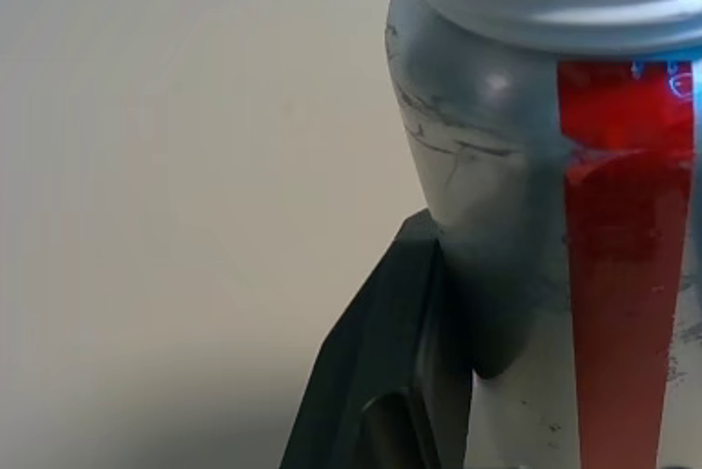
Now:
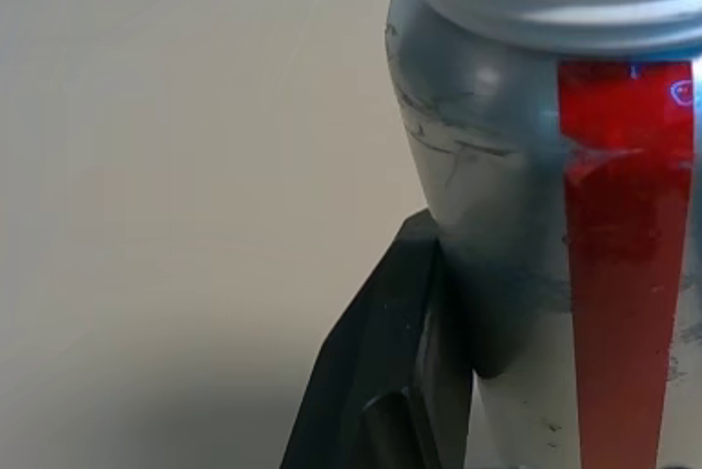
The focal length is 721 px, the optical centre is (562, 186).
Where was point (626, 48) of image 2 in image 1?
moved
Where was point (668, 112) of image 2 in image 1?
moved
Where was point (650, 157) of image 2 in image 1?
moved
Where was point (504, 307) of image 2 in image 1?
on the gripper
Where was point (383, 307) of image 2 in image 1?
on the gripper
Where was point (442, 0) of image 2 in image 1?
on the gripper
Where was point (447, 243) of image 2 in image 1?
on the gripper
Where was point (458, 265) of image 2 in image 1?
on the gripper
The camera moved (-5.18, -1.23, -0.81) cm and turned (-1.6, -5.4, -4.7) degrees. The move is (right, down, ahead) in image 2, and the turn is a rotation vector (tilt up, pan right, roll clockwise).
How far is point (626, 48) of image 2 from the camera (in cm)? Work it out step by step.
Same point in image 1: it moved, so can't triangulate
Depth ≈ 6.7 cm
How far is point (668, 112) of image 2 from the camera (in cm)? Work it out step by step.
Same point in image 1: it moved, so can't triangulate
Depth ≈ 7.0 cm
